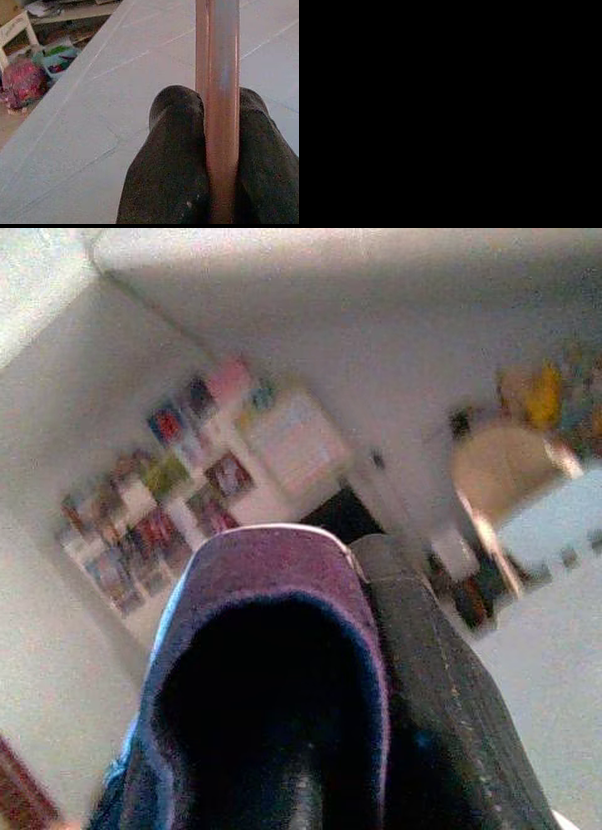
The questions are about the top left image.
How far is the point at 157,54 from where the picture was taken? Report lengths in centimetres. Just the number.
39.7
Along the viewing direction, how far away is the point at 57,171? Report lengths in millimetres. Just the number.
246
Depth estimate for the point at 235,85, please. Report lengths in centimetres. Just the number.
6.6
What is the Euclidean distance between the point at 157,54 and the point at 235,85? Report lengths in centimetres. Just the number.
33.8
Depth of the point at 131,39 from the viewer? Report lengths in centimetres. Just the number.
45.6
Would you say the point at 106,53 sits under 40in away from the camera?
yes
